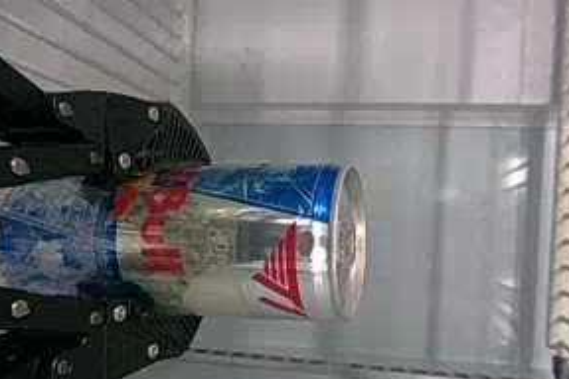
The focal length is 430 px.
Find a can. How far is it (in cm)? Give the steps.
Pixel: (236, 239)
Endpoints: (175, 172), (175, 312)
Span in pixels = 312 - 172 = 140 px
True span: about 4.7 cm
Depth = focal length * true span / span in pixels = 430 * 4.7 / 140 = 14.4 cm
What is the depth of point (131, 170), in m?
0.14
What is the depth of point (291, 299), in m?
0.13
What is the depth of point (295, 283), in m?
0.13
